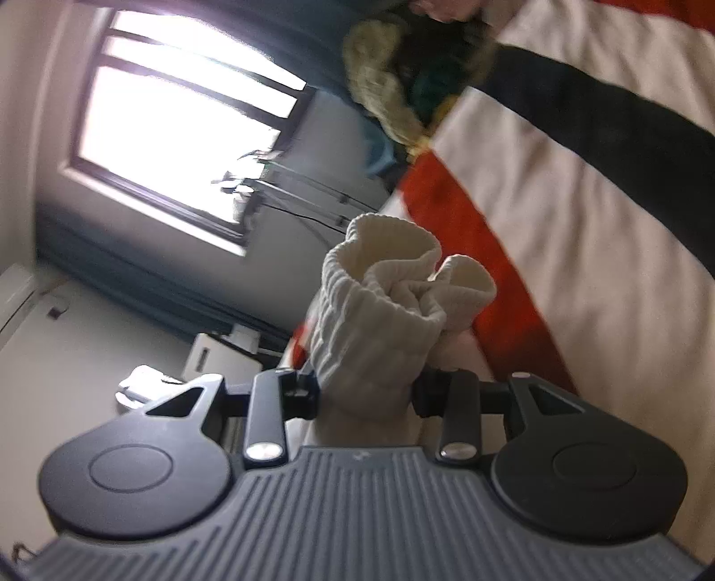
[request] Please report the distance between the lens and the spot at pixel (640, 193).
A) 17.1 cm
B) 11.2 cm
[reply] A
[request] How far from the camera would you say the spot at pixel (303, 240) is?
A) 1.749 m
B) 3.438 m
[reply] A
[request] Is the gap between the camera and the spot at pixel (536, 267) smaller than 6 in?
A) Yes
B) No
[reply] B
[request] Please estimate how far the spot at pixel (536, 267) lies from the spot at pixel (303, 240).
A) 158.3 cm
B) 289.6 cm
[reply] A
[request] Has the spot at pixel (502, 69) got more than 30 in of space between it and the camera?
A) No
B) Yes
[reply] A
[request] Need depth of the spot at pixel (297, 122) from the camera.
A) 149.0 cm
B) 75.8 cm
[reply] A
